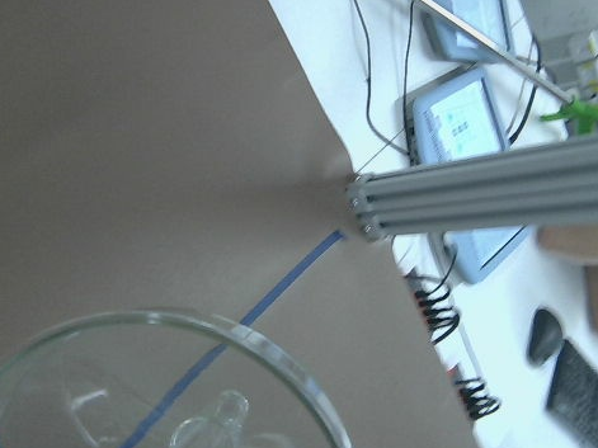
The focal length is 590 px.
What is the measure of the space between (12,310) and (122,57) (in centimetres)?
20.6

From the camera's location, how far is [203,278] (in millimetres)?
484

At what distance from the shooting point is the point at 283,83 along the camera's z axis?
21.83 inches

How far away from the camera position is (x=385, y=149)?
0.72m

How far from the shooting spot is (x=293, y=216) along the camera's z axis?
0.54 m

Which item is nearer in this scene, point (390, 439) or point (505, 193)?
point (505, 193)

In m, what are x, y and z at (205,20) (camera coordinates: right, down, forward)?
(-0.082, -0.177, 0.510)

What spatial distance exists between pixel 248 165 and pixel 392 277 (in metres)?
0.20

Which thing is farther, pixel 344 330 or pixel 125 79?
pixel 344 330

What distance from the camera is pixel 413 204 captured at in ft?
1.72

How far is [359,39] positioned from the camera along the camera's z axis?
72.2 centimetres

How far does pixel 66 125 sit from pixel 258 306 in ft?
0.69

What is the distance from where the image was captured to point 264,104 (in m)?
0.54

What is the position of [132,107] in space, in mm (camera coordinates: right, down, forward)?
(-131, -92, 464)

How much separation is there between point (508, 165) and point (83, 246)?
1.068ft

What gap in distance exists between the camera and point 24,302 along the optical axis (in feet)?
1.33

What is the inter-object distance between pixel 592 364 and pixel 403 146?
55.0 cm

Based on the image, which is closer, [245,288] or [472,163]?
[472,163]

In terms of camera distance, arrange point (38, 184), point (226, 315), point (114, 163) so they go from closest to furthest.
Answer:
point (38, 184), point (114, 163), point (226, 315)

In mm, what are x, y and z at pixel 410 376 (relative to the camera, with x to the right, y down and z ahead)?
(115, 157, 610)

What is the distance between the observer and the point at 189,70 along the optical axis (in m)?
0.50

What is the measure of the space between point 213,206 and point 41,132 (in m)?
0.14

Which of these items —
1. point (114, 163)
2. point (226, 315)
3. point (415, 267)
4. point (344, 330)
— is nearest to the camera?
point (114, 163)
